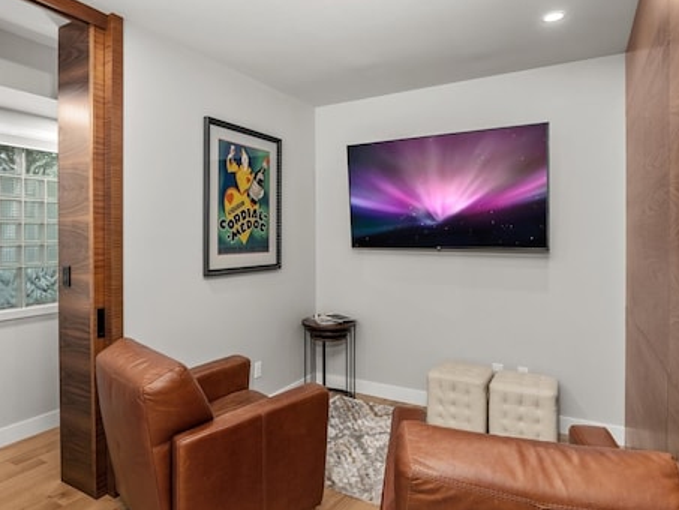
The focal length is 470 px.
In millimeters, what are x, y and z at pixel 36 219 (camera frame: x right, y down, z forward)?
(-2147, -250, 3136)

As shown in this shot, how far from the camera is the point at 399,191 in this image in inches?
148

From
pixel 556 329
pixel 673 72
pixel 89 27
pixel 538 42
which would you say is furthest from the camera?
pixel 556 329

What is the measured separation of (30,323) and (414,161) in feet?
9.82

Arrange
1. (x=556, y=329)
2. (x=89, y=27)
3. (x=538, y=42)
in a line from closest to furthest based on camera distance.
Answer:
(x=89, y=27) < (x=538, y=42) < (x=556, y=329)

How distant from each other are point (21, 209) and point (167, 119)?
1.29m

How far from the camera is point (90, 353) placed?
2341 mm

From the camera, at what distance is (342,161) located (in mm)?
4119

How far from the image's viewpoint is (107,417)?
2.01 m

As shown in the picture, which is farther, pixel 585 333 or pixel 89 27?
pixel 585 333

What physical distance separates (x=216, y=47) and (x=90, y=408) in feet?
7.27

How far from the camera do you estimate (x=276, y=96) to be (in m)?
3.71

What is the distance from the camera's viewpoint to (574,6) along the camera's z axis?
2429 mm

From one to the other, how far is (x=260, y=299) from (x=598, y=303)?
235 centimetres

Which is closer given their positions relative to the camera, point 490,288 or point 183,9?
point 183,9

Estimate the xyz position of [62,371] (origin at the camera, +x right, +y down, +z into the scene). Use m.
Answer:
(-1.53, 0.64, 2.49)

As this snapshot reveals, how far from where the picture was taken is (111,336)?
94.4 inches

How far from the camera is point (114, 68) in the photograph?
2343 millimetres

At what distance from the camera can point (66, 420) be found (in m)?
2.48

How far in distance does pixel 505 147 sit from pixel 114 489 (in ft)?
10.5

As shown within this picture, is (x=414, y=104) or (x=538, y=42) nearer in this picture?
(x=538, y=42)

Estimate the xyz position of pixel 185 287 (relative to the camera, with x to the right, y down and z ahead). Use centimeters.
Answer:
(-98, 20, 291)

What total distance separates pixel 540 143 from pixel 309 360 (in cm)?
254
